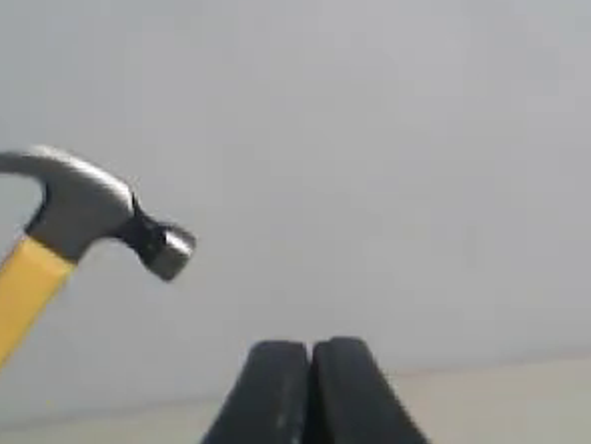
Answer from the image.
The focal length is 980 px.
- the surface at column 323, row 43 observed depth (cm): 69.9
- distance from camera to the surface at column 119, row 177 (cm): 77.9
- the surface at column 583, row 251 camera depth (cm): 71.6
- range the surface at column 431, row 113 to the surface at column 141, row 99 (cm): 22.2
